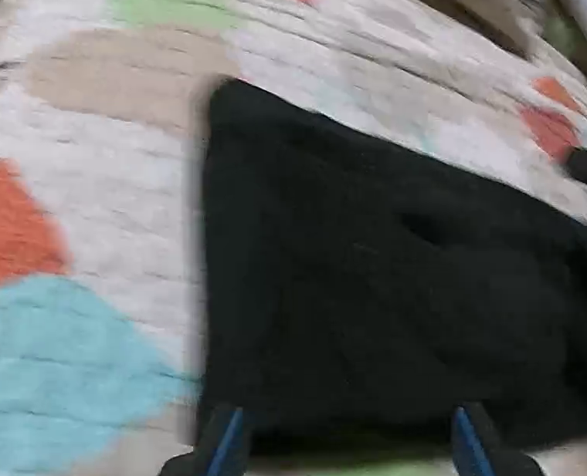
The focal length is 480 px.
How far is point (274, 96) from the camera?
27.0 centimetres

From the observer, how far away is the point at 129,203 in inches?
8.36

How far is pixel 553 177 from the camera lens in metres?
0.389

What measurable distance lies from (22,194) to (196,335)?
10.5 cm

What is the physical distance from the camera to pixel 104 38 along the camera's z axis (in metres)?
0.261

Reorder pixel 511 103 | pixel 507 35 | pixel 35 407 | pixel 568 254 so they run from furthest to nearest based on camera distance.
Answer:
pixel 507 35
pixel 511 103
pixel 568 254
pixel 35 407

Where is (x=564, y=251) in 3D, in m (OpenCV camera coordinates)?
(0.187, 0.006, 0.291)

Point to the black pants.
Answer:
(393, 295)

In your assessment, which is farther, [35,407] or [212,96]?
[212,96]

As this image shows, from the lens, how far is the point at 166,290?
0.653ft

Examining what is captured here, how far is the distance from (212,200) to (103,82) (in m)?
0.101

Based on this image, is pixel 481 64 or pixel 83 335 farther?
pixel 481 64

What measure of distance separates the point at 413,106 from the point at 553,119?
0.633 ft

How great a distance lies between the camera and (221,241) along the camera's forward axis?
0.209 m

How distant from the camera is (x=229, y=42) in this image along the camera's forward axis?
0.302 metres

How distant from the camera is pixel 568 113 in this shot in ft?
1.467

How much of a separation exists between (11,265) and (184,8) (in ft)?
0.717

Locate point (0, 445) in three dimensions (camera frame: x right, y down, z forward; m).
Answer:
(-0.110, 0.071, 0.138)
